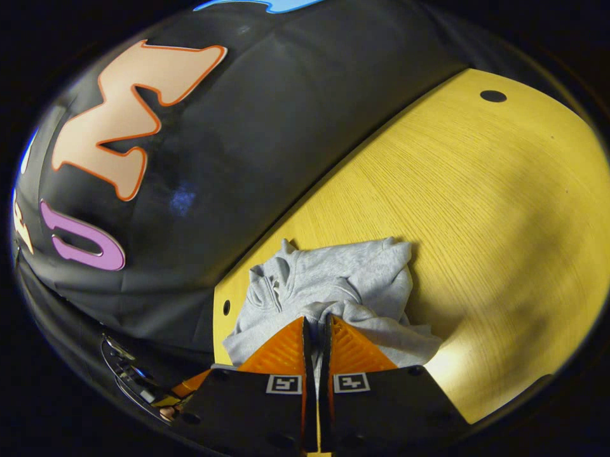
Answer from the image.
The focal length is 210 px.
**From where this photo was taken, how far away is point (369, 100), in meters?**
0.275

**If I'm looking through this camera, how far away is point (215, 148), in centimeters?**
30.4

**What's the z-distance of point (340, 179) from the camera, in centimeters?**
37.6

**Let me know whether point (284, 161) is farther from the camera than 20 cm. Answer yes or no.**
yes

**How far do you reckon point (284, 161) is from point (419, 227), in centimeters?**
25.8

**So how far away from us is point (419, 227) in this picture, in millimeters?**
221

